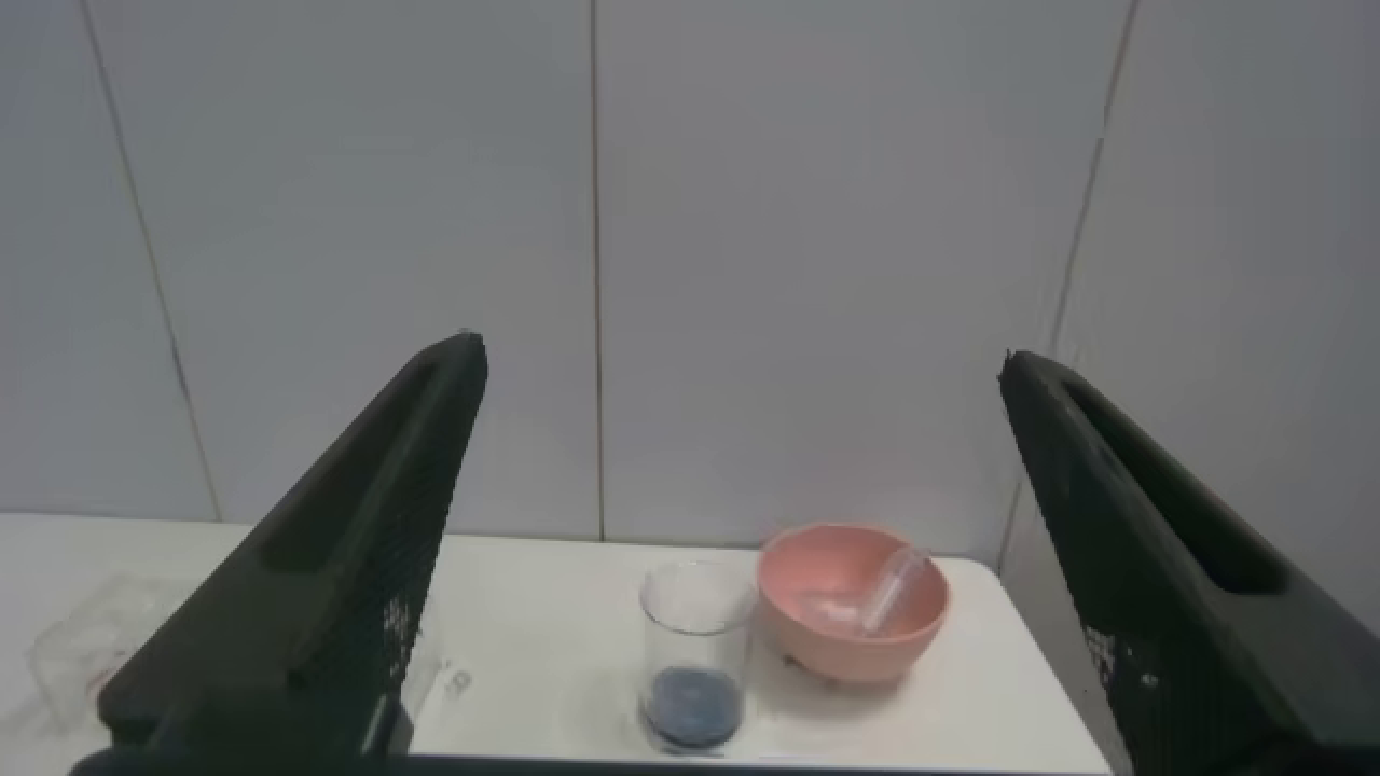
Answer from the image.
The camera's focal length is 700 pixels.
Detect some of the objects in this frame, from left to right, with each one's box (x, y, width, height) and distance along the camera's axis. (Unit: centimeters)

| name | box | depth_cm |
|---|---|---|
| clear plastic bag | [26, 576, 168, 157] | 55.7 |
| clear glass beaker | [640, 563, 115, 187] | 52.8 |
| pink bowl | [757, 524, 192, 159] | 61.7 |

